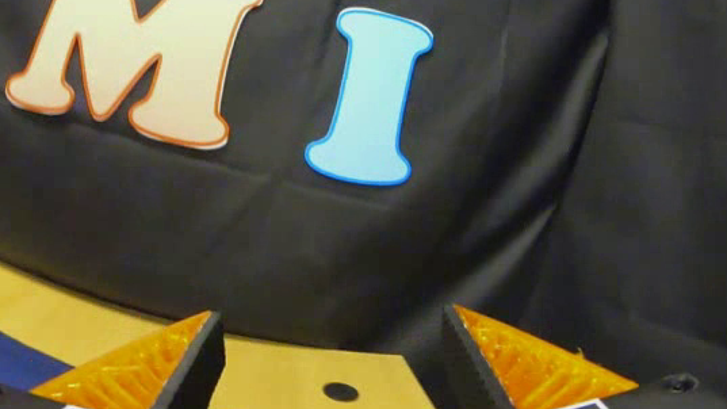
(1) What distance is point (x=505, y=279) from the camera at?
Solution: 95.7 cm from the camera.
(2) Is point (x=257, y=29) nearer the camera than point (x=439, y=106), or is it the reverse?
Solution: The nearer one is point (x=257, y=29).
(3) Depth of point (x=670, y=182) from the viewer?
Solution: Point (x=670, y=182) sits about 73.7 cm away.
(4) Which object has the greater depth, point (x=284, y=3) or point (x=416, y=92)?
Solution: Point (x=416, y=92) is more distant.
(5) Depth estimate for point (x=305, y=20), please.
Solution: Its depth is about 70.4 cm.
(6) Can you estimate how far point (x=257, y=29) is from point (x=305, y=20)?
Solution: My estimate is 8.8 cm.
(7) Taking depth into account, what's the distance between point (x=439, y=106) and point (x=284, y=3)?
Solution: Roughly 36.8 cm in a straight line.
